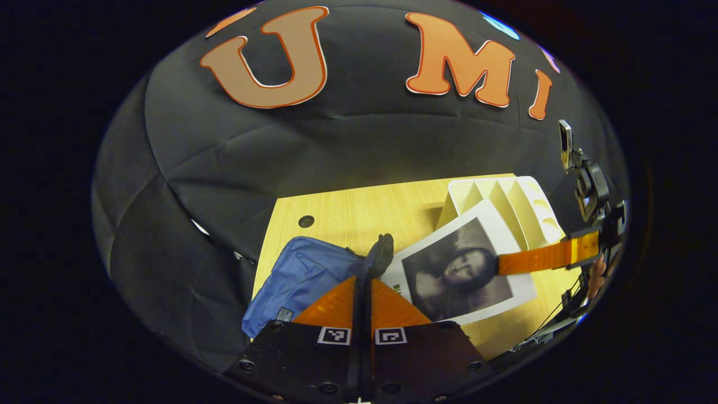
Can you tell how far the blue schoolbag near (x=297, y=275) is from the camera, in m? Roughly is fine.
~0.33 m

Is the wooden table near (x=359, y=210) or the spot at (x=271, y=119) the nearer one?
the spot at (x=271, y=119)

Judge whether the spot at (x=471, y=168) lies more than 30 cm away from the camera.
yes

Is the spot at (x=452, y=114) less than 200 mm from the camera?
no

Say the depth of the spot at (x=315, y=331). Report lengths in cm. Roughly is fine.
~6 cm

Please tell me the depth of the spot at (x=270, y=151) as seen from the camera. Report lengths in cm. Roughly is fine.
~46 cm

